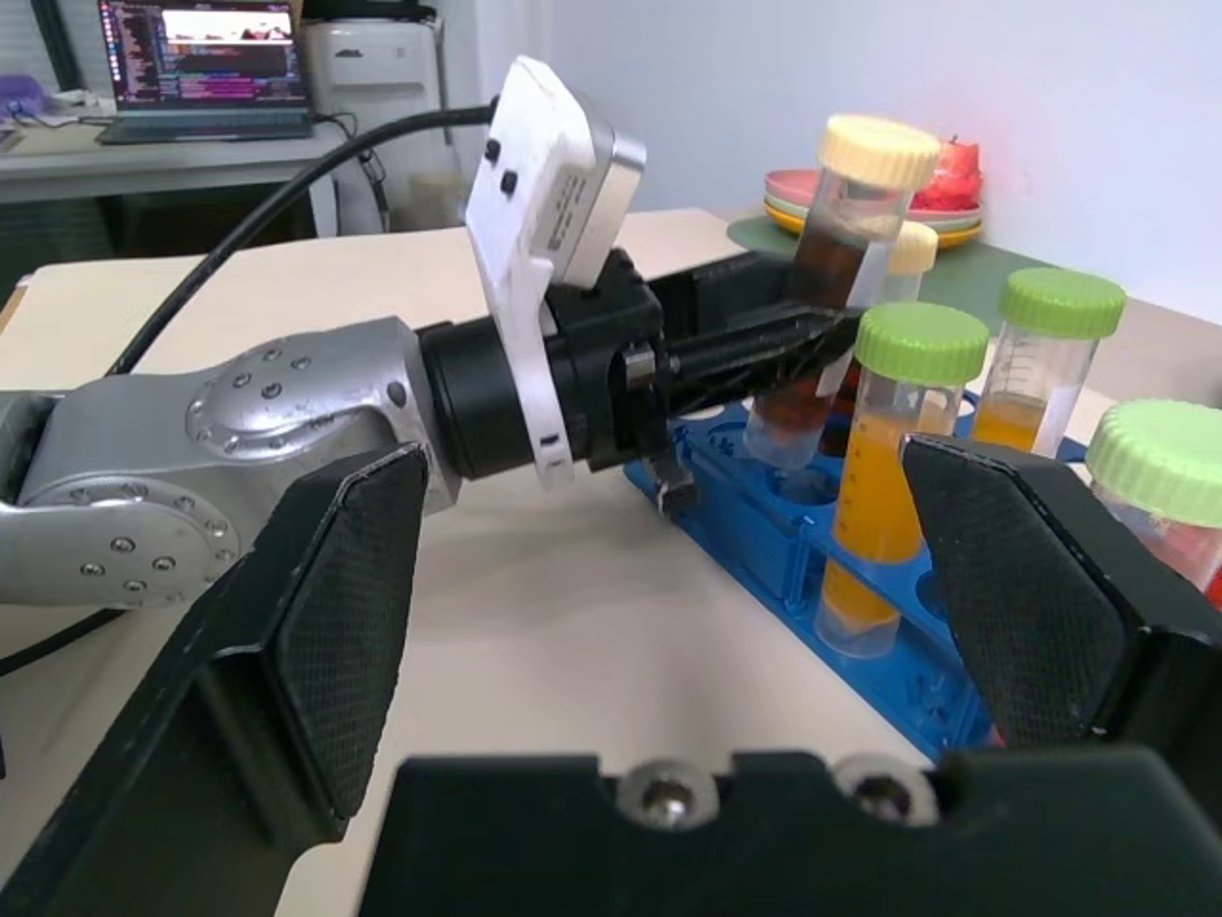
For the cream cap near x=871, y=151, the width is 3.2 cm.
